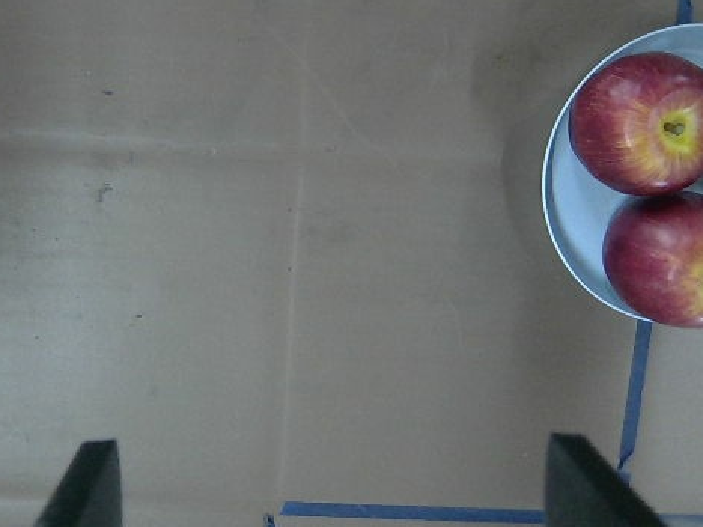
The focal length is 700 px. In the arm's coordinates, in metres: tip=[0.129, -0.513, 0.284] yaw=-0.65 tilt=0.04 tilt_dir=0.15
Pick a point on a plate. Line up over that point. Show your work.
Plate: pixel (580, 205)
Where the gripper would land: (287, 263)
Offset right in the image ≈ 0.179 m
Offset up in the image ≈ 0.033 m
Image right, in the arm's axes = (cos(yaw), sin(yaw)) = (cos(-0.65), sin(-0.65)) = (0.796, -0.605)
Image up, in the arm's axes = (-sin(yaw), cos(yaw)) = (0.605, 0.796)
Move = offset right · image right + offset up · image up = 0.179 · (0.796, -0.605) + 0.033 · (0.605, 0.796) = (0.162, -0.082) m
Goal = tip + move = (0.129, -0.513) + (0.162, -0.082) = (0.291, -0.595) m
Length of the move = √(0.162² + (-0.082)²) = 0.182 m
Lined up to begin with (within 0.02 m)? 0.182 ≥ 0.02, so no
